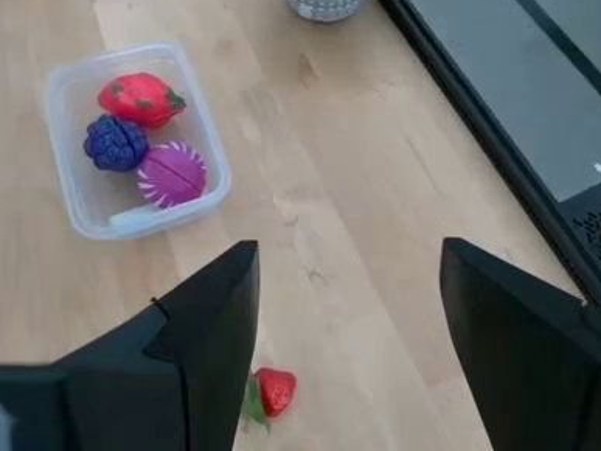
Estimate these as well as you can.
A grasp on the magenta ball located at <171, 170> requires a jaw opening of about 55 millimeters.
